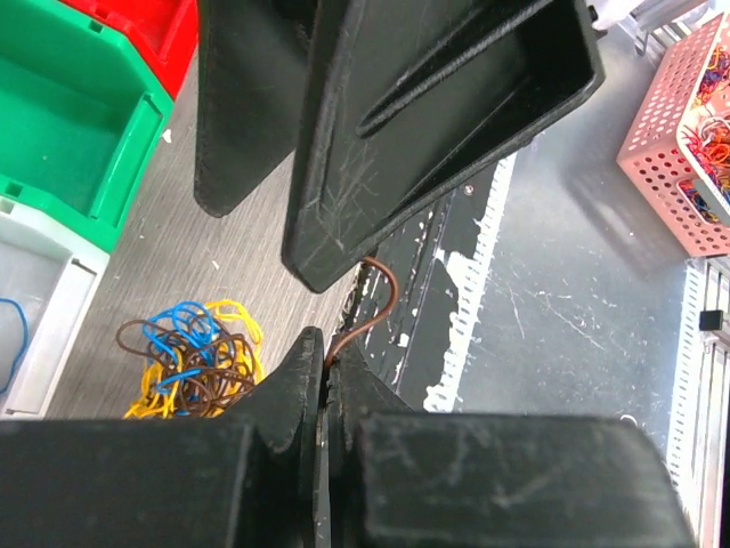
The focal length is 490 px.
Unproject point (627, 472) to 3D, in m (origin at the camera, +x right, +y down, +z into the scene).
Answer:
(0.017, 0.013, 0.033)

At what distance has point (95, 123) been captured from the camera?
1.133 ft

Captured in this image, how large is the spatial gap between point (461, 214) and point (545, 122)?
0.41 meters

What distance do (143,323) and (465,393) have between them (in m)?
0.30

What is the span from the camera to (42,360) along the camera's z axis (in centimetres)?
27.6

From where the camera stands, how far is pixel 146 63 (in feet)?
1.04

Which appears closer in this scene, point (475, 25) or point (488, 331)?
point (475, 25)

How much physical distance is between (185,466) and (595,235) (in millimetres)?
664

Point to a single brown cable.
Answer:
[395,290]

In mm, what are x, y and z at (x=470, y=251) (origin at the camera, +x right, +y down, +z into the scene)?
(107, -23, 513)

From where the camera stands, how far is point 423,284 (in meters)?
0.48

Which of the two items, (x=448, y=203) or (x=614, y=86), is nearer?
(x=448, y=203)

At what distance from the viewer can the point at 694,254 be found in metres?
0.71

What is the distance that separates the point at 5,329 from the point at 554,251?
20.96 inches

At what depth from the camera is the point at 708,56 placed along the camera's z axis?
2.157ft

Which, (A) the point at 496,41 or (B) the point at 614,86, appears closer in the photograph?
(A) the point at 496,41

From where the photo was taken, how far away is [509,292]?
53.2 centimetres

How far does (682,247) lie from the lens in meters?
0.72
